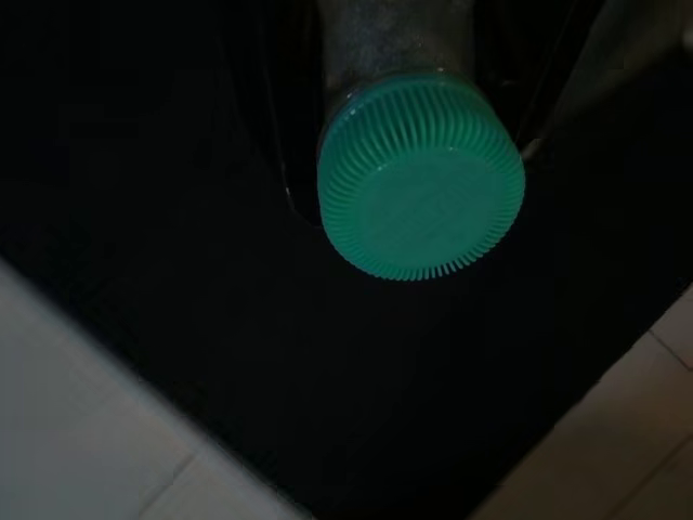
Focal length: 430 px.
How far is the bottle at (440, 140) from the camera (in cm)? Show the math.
True size ~ 3.0 cm
Endpoints: (321, 140), (510, 140)
Size in pixels = 510 - 321 = 189 px
Depth = focal length * true size / size in pixels = 430 * 3.0 / 189 = 6.8 cm
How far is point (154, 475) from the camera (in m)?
0.527
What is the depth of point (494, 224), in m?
0.078
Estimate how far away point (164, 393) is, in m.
0.513
